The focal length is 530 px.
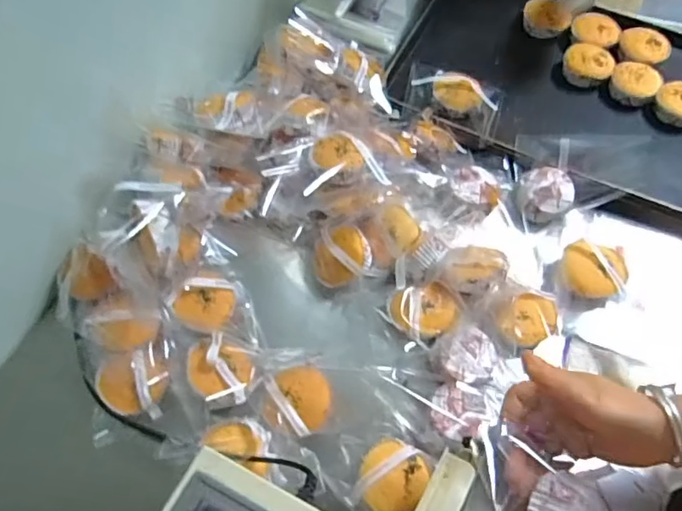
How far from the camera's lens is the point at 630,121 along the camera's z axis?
856 mm

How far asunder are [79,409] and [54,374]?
0.181ft

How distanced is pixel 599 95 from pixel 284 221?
57.2cm

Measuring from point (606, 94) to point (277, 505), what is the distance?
2.719 feet

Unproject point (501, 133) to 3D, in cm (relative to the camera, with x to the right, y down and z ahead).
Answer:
(26.4, -20.2, 86.7)

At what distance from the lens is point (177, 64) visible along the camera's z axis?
3.901ft

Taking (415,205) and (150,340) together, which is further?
(415,205)

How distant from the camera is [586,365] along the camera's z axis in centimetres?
65.3

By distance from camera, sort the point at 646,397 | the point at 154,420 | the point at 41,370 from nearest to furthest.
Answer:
1. the point at 646,397
2. the point at 154,420
3. the point at 41,370

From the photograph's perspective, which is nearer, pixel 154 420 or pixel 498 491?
pixel 498 491

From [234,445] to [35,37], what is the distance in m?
0.966

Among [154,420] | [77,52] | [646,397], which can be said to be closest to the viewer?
[646,397]

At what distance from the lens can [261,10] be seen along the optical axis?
1107 mm

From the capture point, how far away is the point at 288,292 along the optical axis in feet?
2.372

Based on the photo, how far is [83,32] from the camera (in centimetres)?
110.0

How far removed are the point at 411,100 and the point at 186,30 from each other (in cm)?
56.6

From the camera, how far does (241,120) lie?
29.08 inches

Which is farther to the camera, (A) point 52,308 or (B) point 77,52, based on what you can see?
(B) point 77,52

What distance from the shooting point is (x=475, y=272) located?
2.186 ft

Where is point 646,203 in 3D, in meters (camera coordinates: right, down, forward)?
(0.438, -0.075, 0.755)

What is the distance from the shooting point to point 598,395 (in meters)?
0.395

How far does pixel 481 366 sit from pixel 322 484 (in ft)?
0.749

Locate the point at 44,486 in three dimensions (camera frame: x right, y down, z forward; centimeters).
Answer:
(-36.1, 28.0, 63.9)
